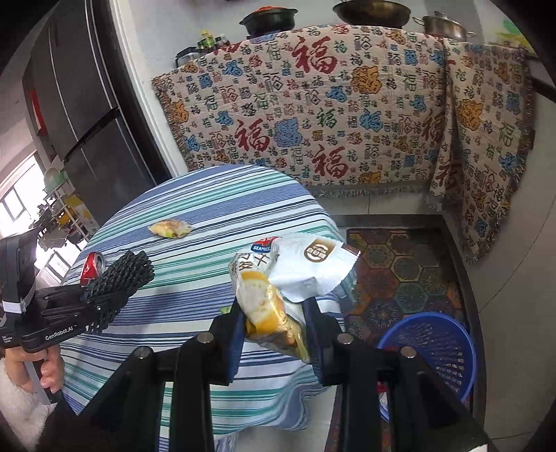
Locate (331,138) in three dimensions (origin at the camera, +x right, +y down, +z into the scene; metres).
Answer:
(0.178, -0.313, 0.589)

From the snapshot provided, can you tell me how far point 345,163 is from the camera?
63.5 centimetres

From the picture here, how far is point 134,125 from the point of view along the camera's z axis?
0.579m

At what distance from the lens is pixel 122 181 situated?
2.648 feet

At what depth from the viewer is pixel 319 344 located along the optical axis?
7.5 cm

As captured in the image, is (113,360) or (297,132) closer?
(113,360)

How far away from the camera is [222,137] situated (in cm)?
64.7

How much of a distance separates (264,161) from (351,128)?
0.310 m

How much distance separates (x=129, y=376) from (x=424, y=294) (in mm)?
803

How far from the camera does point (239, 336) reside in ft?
0.286

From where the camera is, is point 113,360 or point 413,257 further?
point 413,257

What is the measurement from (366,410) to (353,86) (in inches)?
25.71

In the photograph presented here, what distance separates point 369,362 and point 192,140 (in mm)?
796

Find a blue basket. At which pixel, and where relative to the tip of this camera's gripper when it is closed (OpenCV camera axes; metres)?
(438,347), offset (0.404, 0.228, 0.229)

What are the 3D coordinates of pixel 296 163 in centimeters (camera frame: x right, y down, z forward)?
(7.5, -25.3, 67.5)

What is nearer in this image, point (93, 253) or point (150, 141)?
point (93, 253)

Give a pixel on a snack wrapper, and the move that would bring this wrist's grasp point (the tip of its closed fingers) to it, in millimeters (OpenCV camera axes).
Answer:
(295, 271), offset (10, -20, -19)

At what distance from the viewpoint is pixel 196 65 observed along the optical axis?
0.456 metres

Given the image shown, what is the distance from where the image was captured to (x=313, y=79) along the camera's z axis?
0.458 m
